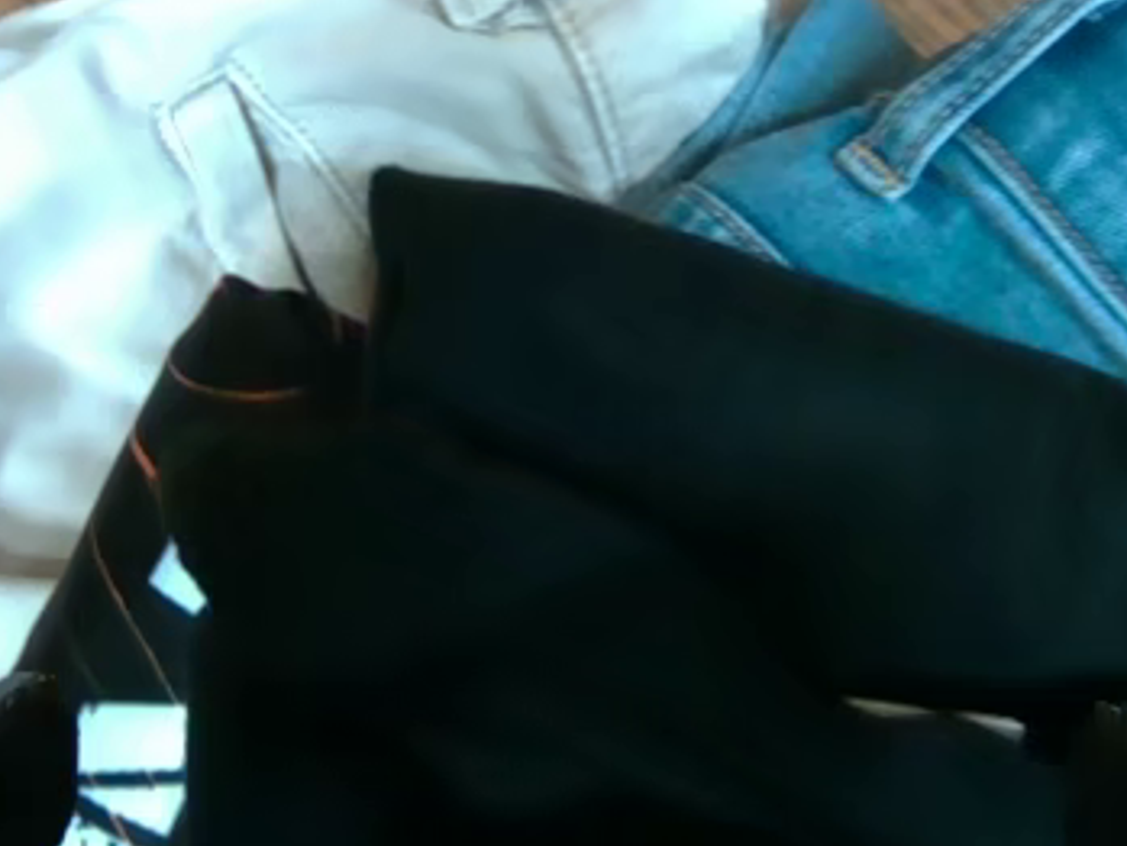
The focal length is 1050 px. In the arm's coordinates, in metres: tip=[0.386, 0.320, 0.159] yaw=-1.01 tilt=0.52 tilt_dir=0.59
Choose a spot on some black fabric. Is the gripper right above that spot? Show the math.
Black fabric: pixel (679, 498)
Spot straight below the gripper: (574, 663)
Error right in the picture: about 0.014 m
Error up in the picture: about 0.020 m
Picture right, in the arm's axes = (cos(yaw), sin(yaw)) = (cos(-1.01), sin(-1.01)) = (0.532, -0.847)
Picture up, in the arm's axes = (-sin(yaw), cos(yaw)) = (0.847, 0.532)
Move = error right * picture right + error up * picture up = 0.014 * (0.532, -0.847) + 0.020 * (0.847, 0.532) = (0.024, -0.001) m
New position = tip + move = (0.386, 0.320) + (0.024, -0.001) = (0.410, 0.319) m
Distance to move = sqrt(0.024^2 + (-0.001)^2) = 0.024 m
Lined up (within 0.02 m)? 0.024 >= 0.02, so no
